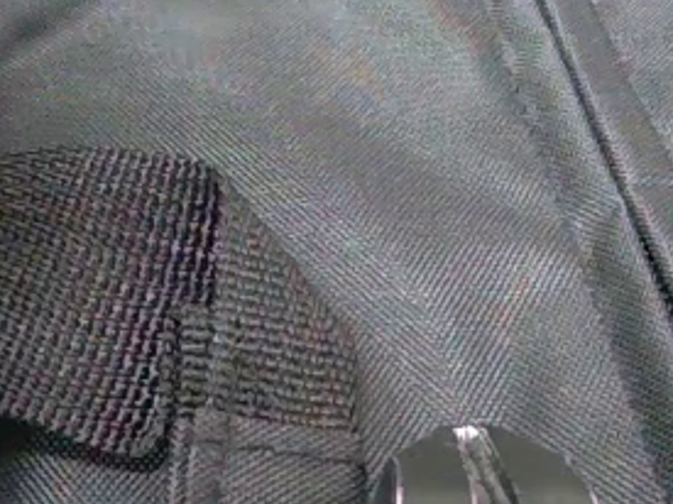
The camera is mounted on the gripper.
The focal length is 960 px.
Euclidean distance the surface at (610, 426) to the surface at (382, 270) = 3 cm
depth reading for the surface at (449, 341) = 11 cm
the surface at (466, 187) distance from the surface at (233, 429) = 5 cm
